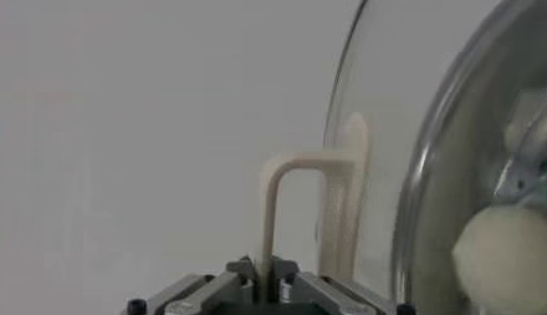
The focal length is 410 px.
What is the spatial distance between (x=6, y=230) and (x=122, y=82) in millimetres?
238

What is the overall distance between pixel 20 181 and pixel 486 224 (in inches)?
19.48

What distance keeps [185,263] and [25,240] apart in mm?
204

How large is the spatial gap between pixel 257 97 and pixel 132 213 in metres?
0.21

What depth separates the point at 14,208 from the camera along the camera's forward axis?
0.48 metres

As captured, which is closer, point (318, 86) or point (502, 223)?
point (502, 223)

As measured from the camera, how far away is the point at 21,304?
0.50 meters

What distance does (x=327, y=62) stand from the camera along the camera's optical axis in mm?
493

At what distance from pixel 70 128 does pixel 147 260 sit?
188 mm

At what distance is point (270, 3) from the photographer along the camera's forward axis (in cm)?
48.0

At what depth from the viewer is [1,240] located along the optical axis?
48.7 centimetres

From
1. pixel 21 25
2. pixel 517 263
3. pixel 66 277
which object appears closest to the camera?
pixel 517 263

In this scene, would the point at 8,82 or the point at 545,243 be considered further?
the point at 8,82

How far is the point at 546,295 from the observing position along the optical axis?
24.8 cm

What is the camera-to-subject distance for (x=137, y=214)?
495mm

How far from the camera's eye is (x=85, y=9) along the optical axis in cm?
46.3

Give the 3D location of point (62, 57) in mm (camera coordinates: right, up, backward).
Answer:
(-250, 118, -467)

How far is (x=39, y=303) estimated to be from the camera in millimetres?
502

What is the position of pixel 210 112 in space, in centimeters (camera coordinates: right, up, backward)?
(-7.6, 5.3, -48.8)

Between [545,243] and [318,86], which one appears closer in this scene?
[545,243]

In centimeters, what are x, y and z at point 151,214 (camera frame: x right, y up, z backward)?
(-15.2, -7.1, -49.6)

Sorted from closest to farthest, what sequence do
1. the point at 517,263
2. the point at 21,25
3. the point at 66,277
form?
the point at 517,263
the point at 21,25
the point at 66,277

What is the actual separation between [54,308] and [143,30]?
36.9 cm
